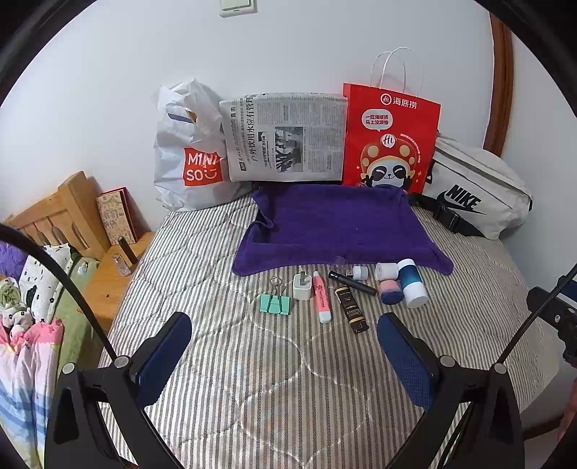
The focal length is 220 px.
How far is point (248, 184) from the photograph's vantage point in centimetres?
52.9

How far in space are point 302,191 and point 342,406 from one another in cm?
42.9

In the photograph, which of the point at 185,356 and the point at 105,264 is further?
the point at 105,264

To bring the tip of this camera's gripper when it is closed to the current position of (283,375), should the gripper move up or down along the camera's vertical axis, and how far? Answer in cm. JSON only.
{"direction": "down", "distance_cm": 11.8}

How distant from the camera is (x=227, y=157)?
15.85 inches

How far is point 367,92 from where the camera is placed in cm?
34.8

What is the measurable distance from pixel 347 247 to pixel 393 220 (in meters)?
0.185

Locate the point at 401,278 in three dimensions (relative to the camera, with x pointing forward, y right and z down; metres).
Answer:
(0.312, 0.185, 0.045)

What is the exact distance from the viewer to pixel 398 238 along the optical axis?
15.84 inches

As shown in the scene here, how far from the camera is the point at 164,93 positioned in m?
0.297

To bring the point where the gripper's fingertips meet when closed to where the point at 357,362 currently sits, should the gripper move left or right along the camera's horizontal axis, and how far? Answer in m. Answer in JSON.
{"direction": "right", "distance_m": 0.092}

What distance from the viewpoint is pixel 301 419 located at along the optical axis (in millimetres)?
197

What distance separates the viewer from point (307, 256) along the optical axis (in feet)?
1.173

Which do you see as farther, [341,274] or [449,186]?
[449,186]

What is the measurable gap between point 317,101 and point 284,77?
0.125 meters

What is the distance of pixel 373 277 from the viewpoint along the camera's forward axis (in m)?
0.343

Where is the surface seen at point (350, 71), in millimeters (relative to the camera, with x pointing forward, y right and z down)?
(383, 158, -428)

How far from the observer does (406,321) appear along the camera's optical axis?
0.279m

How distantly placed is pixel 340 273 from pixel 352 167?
0.272m

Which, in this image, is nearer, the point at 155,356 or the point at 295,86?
the point at 155,356

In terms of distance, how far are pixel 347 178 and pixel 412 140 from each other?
0.622 ft

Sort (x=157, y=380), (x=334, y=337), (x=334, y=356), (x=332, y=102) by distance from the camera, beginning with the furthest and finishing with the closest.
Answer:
(x=332, y=102) > (x=334, y=337) > (x=334, y=356) > (x=157, y=380)

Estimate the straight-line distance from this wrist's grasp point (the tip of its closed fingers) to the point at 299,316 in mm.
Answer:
180

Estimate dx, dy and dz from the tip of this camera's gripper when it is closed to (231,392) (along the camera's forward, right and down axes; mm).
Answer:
(92, -65, 138)

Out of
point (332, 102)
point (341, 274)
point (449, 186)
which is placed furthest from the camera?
point (449, 186)

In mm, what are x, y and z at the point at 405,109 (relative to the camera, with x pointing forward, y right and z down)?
(361, 267, -311)

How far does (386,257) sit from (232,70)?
54.2cm
